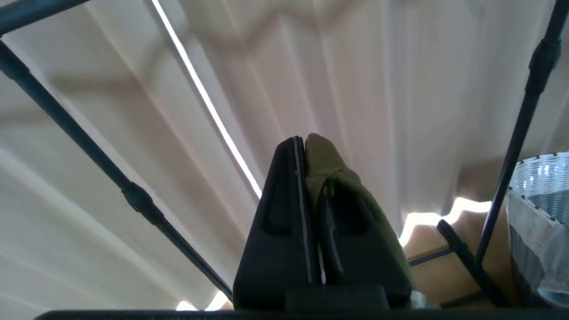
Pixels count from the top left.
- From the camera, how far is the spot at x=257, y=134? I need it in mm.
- 680 millimeters from the camera.
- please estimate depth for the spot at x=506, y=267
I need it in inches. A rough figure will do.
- It's 37 inches away.
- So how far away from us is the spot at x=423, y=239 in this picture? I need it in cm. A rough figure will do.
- About 110 centimeters from the camera.
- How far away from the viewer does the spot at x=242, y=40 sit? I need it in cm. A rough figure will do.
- Depth: 56 centimeters.
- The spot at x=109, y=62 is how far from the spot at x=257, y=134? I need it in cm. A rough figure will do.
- It's about 32 centimeters.
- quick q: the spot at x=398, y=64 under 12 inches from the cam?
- No.
